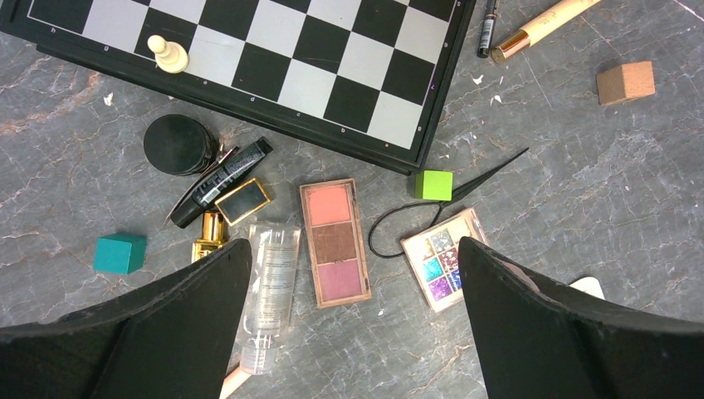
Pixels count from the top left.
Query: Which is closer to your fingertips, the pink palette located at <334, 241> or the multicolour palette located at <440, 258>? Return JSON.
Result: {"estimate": "pink palette"}
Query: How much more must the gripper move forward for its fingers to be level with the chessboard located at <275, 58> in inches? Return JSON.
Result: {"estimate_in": 6.7}
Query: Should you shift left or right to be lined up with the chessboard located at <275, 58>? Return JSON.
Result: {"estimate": "left"}
